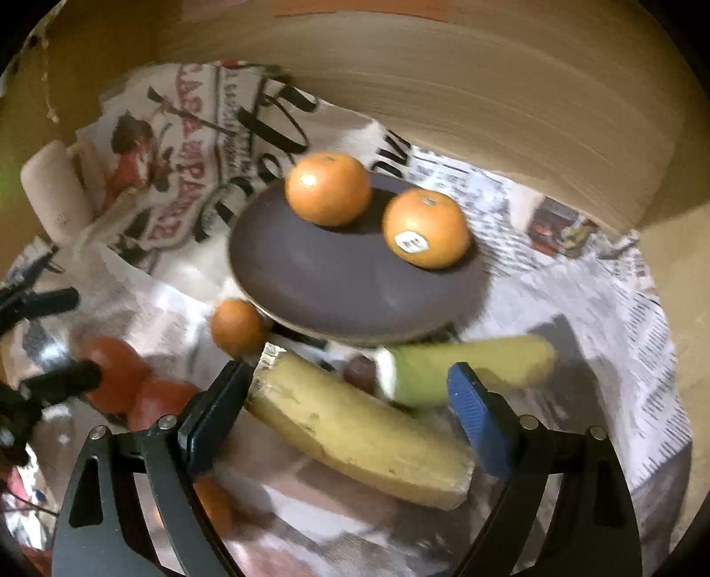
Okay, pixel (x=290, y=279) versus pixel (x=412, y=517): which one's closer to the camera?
pixel (x=412, y=517)
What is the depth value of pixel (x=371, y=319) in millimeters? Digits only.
166
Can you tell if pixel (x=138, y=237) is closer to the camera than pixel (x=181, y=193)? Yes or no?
yes
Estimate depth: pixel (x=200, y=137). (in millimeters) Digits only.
228
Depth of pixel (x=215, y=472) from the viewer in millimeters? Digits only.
109
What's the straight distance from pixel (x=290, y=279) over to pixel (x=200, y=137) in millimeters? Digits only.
202
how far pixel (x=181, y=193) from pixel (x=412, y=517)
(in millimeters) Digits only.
360
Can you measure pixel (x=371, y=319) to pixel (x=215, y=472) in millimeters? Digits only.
128
